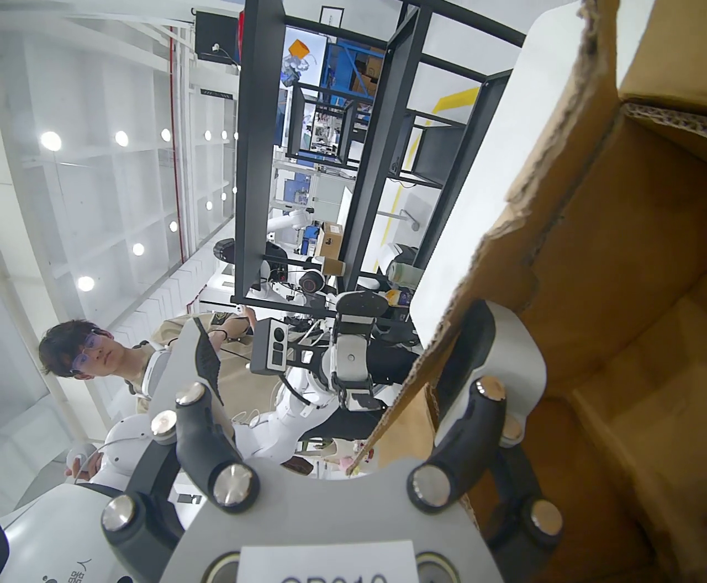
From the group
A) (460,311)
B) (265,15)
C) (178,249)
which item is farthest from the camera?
(178,249)

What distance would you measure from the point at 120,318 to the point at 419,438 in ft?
17.31

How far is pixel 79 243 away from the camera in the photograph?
3.46 meters

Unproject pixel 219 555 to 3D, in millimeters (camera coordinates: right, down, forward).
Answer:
(-24, 49, 49)

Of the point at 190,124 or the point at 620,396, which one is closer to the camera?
the point at 620,396

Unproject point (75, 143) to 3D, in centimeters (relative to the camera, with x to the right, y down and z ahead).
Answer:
(-351.1, -201.0, 316.5)

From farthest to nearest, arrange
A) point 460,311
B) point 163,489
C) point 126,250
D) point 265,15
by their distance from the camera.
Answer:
point 126,250 > point 265,15 > point 460,311 > point 163,489

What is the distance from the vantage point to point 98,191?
11.894ft

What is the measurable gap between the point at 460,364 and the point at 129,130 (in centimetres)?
577.3

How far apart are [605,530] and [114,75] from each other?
5.79 metres

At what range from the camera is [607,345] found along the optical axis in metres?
0.21

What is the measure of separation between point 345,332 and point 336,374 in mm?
50

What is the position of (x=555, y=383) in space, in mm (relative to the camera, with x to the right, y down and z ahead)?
(199, 83, 242)

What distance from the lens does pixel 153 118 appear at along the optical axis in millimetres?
4280

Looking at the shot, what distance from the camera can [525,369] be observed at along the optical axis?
0.250 feet

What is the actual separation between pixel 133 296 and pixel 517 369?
230.10 inches

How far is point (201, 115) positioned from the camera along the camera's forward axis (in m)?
4.55

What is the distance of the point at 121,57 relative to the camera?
3.38m

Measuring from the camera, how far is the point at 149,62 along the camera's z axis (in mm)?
3744

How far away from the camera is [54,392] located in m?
3.07

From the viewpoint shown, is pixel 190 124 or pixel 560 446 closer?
pixel 560 446

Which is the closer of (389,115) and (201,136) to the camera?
(389,115)
